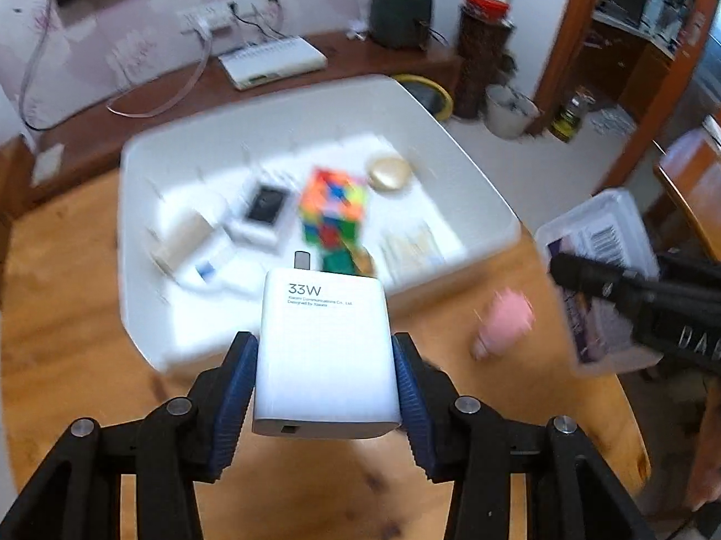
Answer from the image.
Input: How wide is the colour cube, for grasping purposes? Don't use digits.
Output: Two inches.
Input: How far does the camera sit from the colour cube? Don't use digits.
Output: Eleven inches.
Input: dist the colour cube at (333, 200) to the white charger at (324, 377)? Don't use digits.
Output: Eight inches.
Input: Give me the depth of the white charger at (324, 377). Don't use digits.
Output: Four inches.
